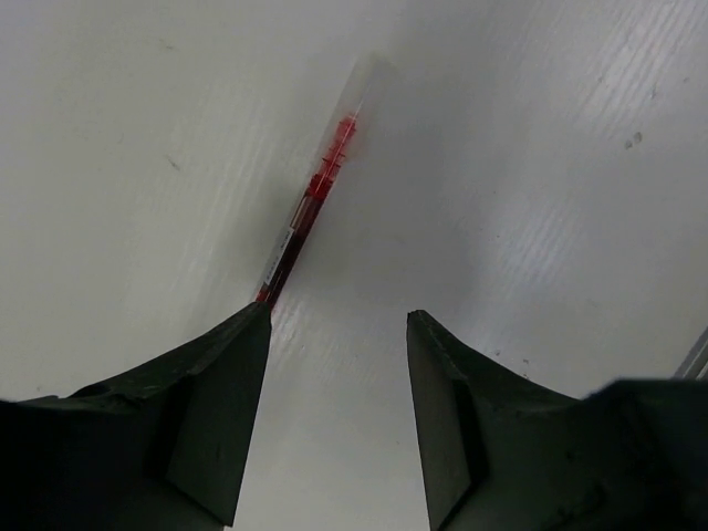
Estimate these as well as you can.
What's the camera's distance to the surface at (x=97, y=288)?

21.4 centimetres

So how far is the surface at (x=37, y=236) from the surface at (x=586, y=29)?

27.1 centimetres

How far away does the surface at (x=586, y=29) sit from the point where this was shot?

18.7 centimetres

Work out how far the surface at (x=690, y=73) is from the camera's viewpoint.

19.1 centimetres

